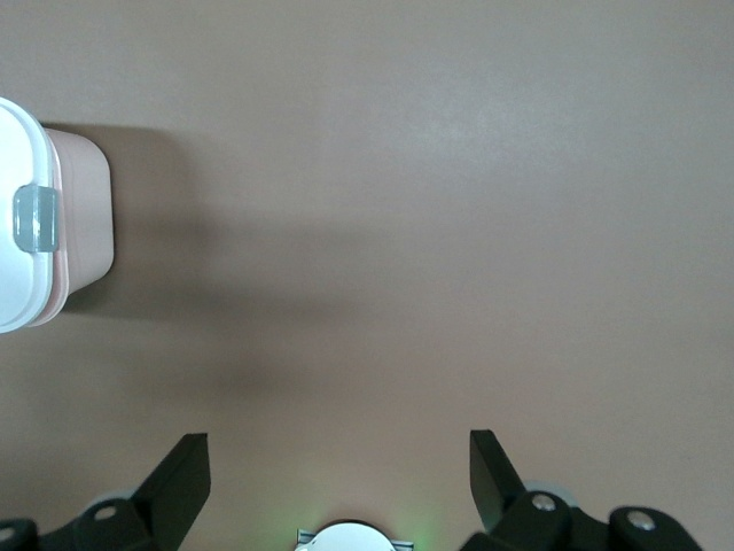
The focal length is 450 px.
Q1. Give the 3D distance separating the surface at (624,476) and the surface at (660,88). Tell me briefly.
A1. 54 cm or so.

Q2. Straight-line distance, the surface at (651,525) to the surface at (413,474)? Tell me briefly.
A2. approx 63 cm

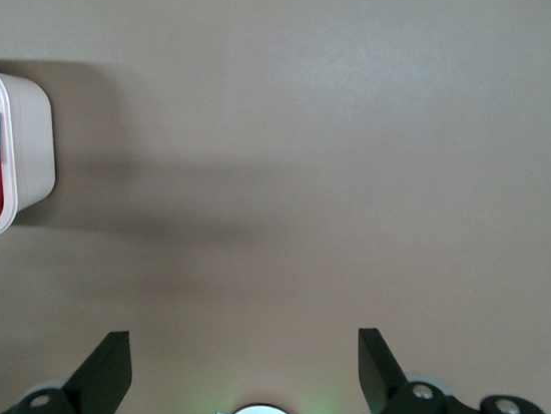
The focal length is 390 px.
Q3. Give the 3D distance separating the surface at (237,66) and the surface at (341,112). Tell me briefly.
A3. 17 cm or so.

Q4. Straight-line distance, the surface at (113,329) to the surface at (189,355)? Tell me briefly.
A4. approx 15 cm

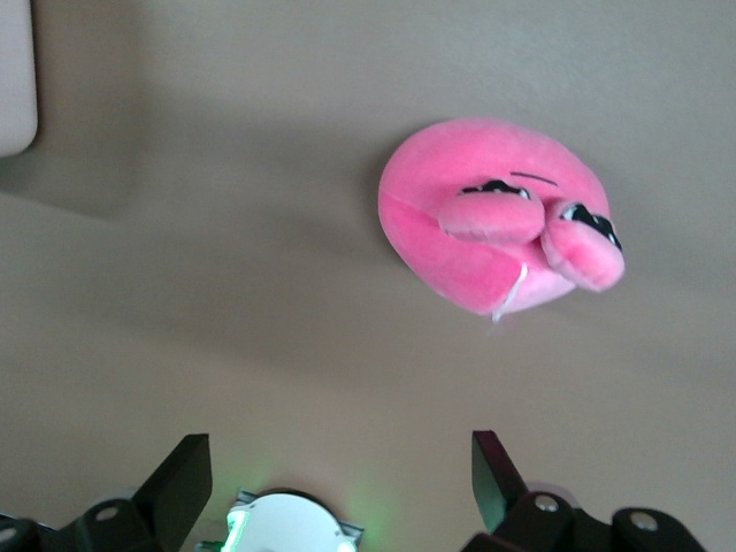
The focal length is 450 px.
Q5. Give the 3D distance separating the surface at (208,307) and the surface at (191,490). Tell me briefly.
A5. 42 cm or so.

Q6. Straight-line distance, the surface at (273,84) to the surface at (464,90)? Tell me briefly.
A6. approx 18 cm

